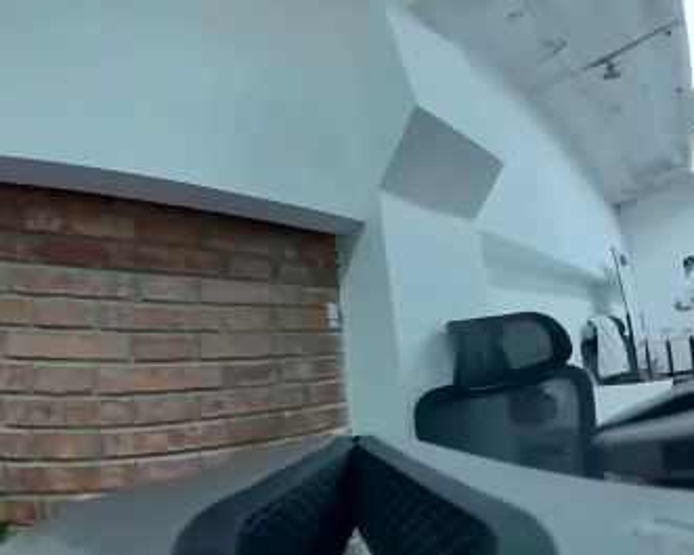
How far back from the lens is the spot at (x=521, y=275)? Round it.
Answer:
Approximately 142 centimeters.
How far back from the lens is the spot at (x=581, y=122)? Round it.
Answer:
Approximately 246 centimeters.
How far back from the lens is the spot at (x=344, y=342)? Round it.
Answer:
Approximately 76 centimeters.
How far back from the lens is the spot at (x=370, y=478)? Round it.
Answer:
Approximately 9 centimeters.
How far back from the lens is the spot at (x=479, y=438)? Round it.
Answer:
Approximately 57 centimeters.
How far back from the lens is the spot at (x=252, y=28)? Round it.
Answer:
Approximately 64 centimeters.
